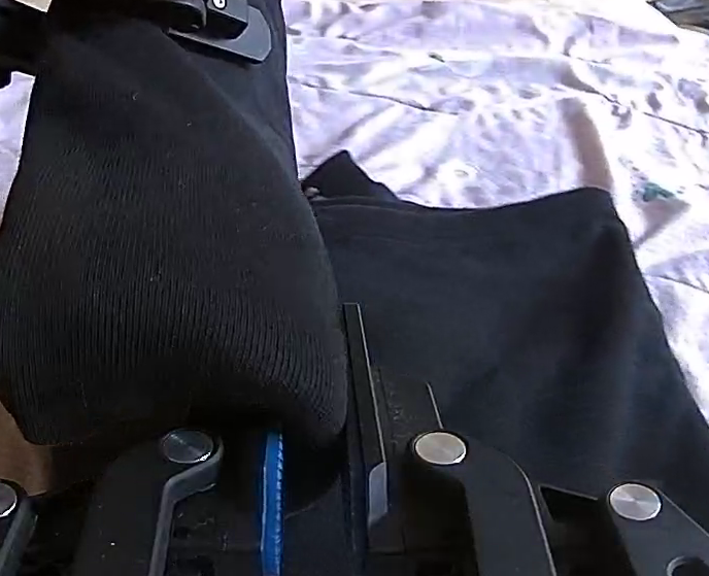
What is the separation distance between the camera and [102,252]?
91 millimetres

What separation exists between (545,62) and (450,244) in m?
0.319

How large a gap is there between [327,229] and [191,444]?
0.245m

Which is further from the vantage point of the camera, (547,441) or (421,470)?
(547,441)

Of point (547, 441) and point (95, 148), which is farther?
point (547, 441)

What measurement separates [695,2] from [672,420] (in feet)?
5.024

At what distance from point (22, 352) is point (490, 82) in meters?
0.488

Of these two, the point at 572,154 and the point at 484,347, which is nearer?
the point at 484,347

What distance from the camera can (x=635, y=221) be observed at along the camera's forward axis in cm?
34.9

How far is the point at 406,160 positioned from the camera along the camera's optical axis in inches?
15.95

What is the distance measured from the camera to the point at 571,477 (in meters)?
0.207

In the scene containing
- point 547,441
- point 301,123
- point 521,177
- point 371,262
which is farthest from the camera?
point 301,123

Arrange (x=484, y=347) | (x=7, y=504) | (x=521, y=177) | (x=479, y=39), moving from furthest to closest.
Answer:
(x=479, y=39), (x=521, y=177), (x=484, y=347), (x=7, y=504)

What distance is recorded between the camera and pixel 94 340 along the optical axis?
0.088 metres

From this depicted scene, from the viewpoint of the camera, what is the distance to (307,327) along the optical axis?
97mm

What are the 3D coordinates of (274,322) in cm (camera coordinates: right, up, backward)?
(-1.2, -0.5, -9.4)

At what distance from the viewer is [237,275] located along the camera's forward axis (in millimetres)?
95

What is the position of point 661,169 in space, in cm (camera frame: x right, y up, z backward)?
(21.7, 7.5, -40.4)

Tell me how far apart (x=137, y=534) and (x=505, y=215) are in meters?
0.283

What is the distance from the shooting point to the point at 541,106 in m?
0.479

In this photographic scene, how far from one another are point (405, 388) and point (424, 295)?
0.187 metres

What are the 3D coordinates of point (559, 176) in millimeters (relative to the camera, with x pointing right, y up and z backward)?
(132, 68, -389)

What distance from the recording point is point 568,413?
0.227 metres
